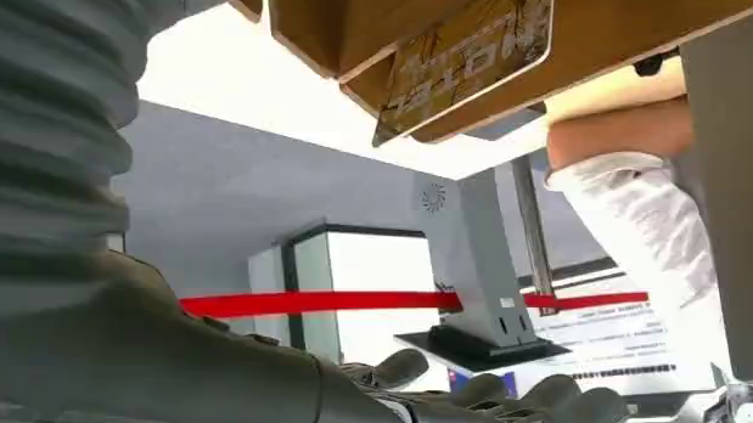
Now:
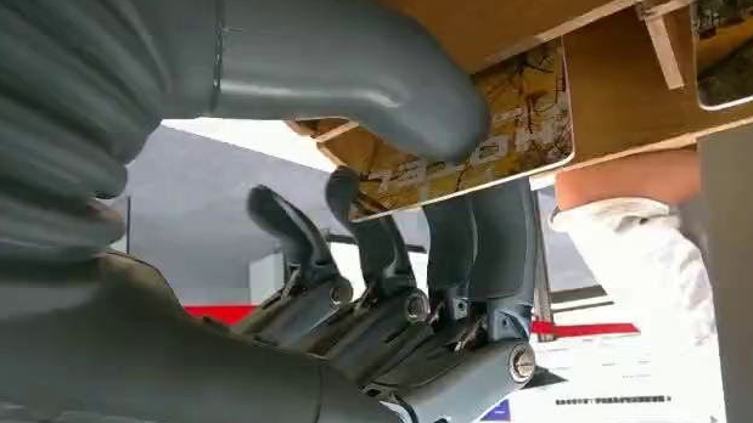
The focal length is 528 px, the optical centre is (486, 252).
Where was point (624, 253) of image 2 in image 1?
[619, 207]
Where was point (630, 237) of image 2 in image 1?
[625, 191]
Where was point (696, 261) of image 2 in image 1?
[692, 213]
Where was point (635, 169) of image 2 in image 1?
[627, 123]
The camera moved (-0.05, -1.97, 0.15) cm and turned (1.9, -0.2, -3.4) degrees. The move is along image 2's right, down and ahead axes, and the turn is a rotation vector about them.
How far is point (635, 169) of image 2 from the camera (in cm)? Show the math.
Match in image 1: (627, 123)
Lens distortion: small
Without the rotation = (627, 123) rotated by (-1.9, 0.2, 3.4) degrees = (635, 150)
Shift in y = 150 - 169 = -19 px
Pixels from centre = 150 - 252 = -102 px
Depth = (focal length * move down - pixels from centre * move ahead) / shift = (528 * (-1.97) - (-102) * 0.15) / (-19) = (-1040.16 - (-15.3)) / (-19) = -1024.86 / (-19) = 53.9 cm
